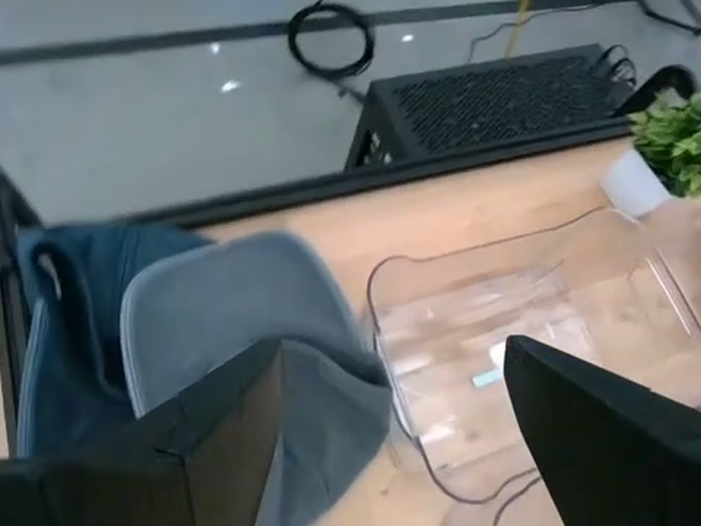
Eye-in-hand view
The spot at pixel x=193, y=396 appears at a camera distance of 2.9 in.
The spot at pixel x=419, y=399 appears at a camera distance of 16.3 in.
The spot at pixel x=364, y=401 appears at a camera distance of 13.5 in.
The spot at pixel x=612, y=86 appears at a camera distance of 41.2 in.
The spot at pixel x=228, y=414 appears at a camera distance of 2.8 in.
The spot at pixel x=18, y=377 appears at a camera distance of 13.9 in.
